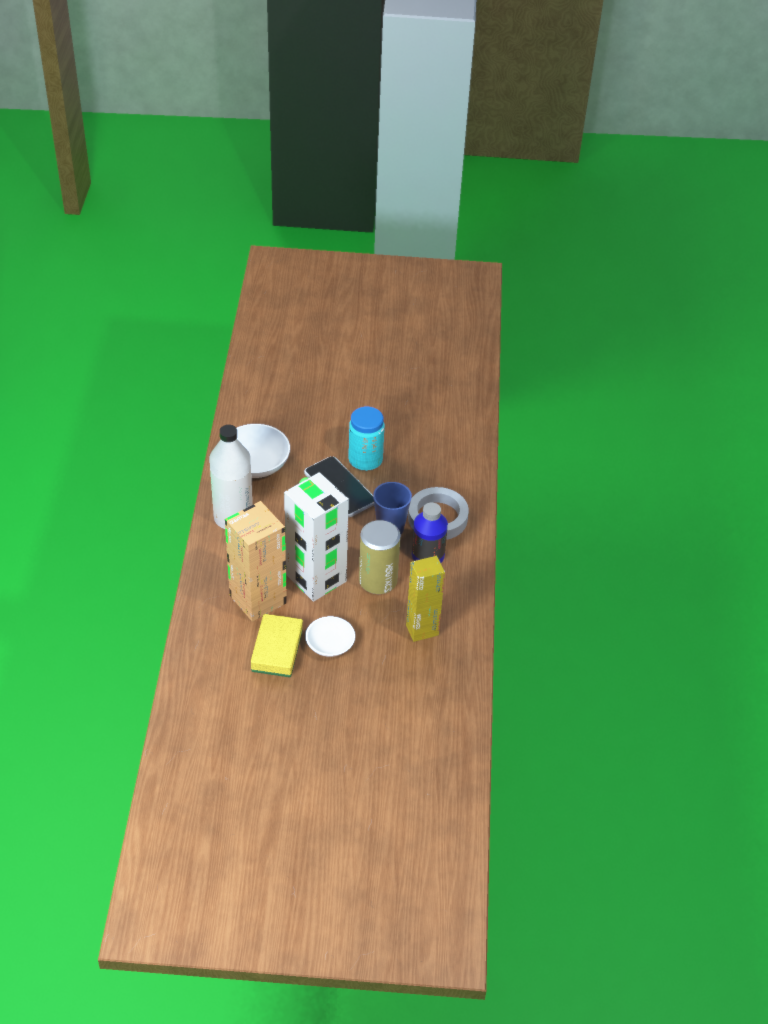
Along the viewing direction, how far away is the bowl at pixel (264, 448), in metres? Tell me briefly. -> Maybe 2.71 m.
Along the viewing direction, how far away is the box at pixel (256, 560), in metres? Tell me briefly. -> Maybe 2.34 m.
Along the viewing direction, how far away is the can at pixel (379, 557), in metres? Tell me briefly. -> Maybe 2.42 m.
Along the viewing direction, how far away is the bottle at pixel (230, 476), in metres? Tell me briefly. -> Maybe 2.48 m.
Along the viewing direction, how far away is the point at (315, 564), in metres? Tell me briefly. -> Maybe 2.41 m.
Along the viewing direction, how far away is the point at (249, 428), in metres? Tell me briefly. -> Maybe 2.71 m.
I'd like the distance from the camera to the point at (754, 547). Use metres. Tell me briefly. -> It's roughly 3.75 m from the lens.
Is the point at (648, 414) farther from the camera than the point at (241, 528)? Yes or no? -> yes
